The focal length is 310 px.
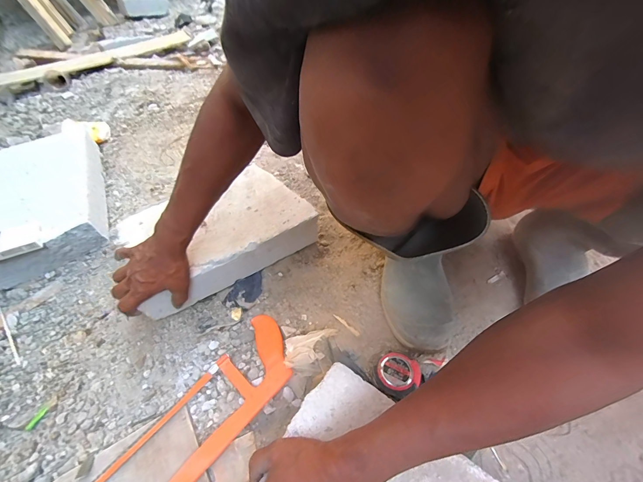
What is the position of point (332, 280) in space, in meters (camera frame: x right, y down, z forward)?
(0.019, 0.072, 0.562)

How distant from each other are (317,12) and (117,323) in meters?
0.590

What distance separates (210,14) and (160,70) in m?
0.523

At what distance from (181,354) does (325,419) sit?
0.875ft

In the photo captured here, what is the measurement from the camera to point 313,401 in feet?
1.243

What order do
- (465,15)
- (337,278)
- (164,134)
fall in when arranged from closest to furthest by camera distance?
(465,15) → (337,278) → (164,134)

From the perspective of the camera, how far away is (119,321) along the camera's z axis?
0.542 meters

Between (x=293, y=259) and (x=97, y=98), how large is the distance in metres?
0.897

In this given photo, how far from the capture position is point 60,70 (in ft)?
3.574

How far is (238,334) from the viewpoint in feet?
1.704

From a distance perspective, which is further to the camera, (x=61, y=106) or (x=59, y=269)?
(x=61, y=106)

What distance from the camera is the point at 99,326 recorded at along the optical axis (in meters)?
0.542

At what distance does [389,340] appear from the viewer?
19.13 inches

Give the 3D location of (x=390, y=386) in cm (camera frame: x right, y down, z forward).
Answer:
(9.4, 19.7, 42.0)

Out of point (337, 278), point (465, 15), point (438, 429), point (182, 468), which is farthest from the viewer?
point (337, 278)

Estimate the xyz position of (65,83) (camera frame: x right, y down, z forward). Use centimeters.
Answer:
(-88.4, -54.4, 107.3)

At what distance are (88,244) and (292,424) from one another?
539mm

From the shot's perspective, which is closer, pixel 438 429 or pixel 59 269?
pixel 438 429

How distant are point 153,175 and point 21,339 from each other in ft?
1.366

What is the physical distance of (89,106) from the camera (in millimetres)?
966

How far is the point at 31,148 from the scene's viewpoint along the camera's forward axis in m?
0.727

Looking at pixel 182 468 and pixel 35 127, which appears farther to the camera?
pixel 35 127

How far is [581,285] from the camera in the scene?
246 millimetres
